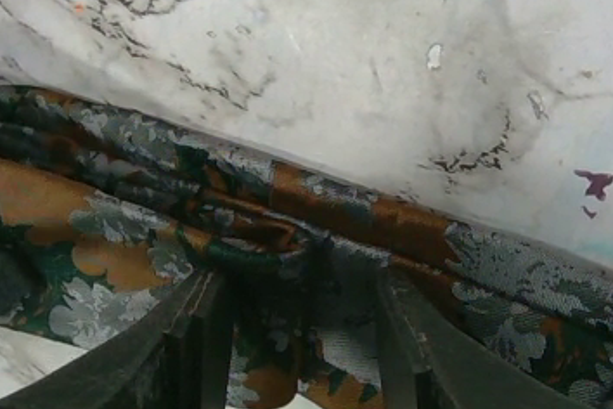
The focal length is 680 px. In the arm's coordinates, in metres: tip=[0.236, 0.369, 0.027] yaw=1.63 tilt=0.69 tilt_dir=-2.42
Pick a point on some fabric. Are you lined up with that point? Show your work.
Fabric: at (154, 179)
Going straight down, the gripper lands at: (300, 286)
Error right in the image ≈ -0.041 m
Error up in the image ≈ 0.018 m
Image right, in the arm's axes = (cos(yaw), sin(yaw)) = (cos(1.63), sin(1.63)) = (-0.059, 0.998)
Image up, in the arm's axes = (-sin(yaw), cos(yaw)) = (-0.998, -0.059)
Move = error right · image right + error up · image up = -0.041 · (-0.059, 0.998) + 0.018 · (-0.998, -0.059) = (-0.016, -0.042) m
Target = tip + move = (0.236, 0.369) + (-0.016, -0.042) = (0.220, 0.327) m
Length of the move = √((-0.016)² + (-0.042)²) = 0.045 m
Lined up (within 0.02 m)? 0.045 ≥ 0.02, so no
